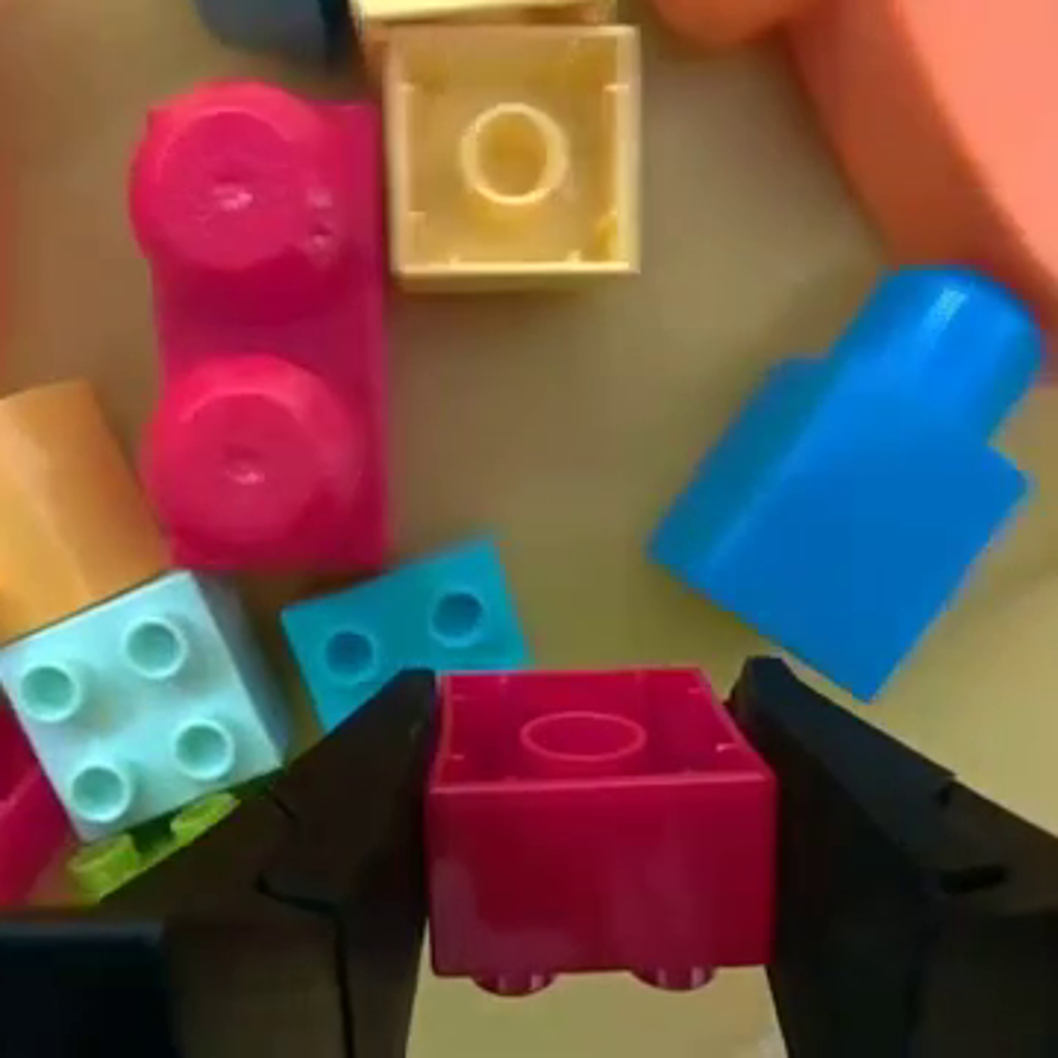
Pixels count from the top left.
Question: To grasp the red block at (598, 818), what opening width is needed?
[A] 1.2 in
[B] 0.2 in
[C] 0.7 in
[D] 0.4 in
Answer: A

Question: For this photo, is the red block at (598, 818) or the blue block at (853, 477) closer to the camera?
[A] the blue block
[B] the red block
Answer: B

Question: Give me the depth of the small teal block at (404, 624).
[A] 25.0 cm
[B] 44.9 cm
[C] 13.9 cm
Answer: C

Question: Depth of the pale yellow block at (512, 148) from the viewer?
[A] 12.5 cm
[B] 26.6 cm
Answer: A

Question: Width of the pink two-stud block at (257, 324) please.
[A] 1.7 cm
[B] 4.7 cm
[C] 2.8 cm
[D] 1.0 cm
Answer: C

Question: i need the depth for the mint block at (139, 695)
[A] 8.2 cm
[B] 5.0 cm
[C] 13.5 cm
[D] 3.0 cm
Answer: C

